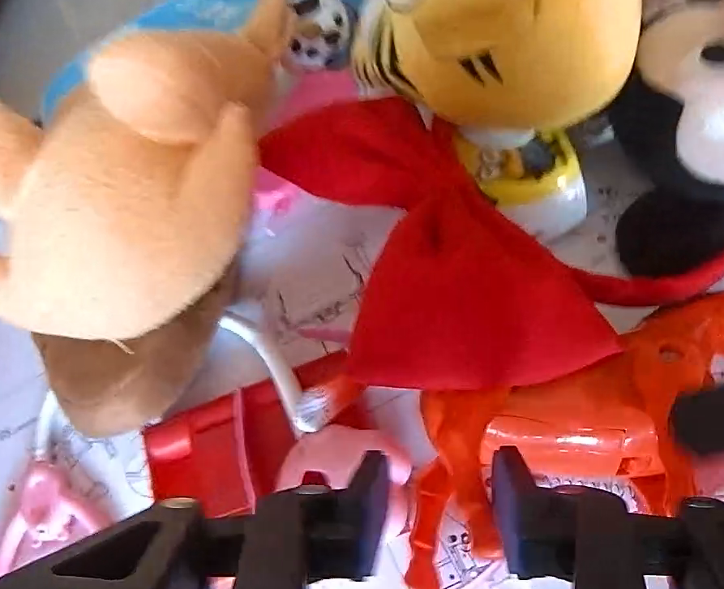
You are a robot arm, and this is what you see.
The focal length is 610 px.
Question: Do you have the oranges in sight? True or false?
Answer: False

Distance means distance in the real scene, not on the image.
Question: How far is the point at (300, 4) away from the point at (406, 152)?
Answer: Approximately 15.1 cm

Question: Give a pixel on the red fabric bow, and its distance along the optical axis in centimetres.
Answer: (460, 264), 20.5 cm

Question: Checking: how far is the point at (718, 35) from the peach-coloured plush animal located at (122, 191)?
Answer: Approximately 23.3 cm

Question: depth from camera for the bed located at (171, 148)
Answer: No bed in this image

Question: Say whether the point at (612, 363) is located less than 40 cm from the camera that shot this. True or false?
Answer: True

